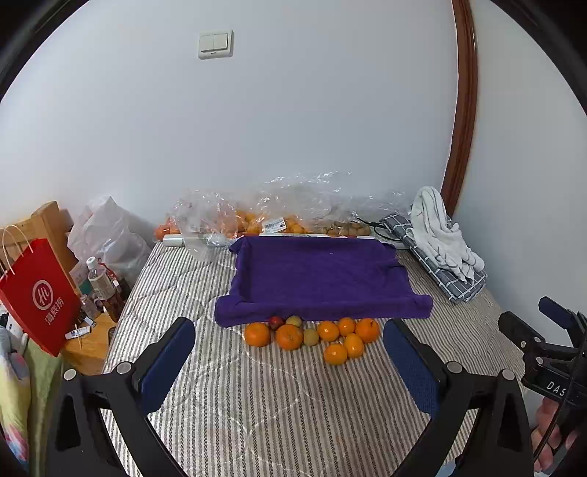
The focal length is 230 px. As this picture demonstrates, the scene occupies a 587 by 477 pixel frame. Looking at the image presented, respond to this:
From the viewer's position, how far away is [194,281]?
432 millimetres

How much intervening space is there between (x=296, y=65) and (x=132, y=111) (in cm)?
45.4

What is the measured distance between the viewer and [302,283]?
443mm

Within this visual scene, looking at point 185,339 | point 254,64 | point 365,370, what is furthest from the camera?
point 254,64

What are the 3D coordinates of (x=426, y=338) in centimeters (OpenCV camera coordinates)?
(25.3, 15.5, 34.4)

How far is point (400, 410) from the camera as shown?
0.24 meters

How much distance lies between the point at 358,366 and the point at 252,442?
19.2 cm

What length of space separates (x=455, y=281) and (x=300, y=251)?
1.296ft

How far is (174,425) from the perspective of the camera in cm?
20.2

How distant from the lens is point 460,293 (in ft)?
1.32

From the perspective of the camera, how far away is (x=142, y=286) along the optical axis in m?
0.40

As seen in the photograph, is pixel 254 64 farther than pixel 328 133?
No

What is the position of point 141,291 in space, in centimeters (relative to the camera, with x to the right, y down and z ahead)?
(-30.7, 7.6, 39.0)

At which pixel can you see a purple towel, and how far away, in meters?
(319, 279), 0.458 meters

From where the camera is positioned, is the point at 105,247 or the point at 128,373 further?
the point at 105,247

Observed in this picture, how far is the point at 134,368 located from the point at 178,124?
1.992ft

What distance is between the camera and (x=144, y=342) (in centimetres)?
30.2

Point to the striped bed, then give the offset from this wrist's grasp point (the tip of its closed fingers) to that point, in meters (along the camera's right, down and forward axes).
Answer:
(257, 422), offset (-0.042, 0.178, 0.097)

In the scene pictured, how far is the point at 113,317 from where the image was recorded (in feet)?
1.55
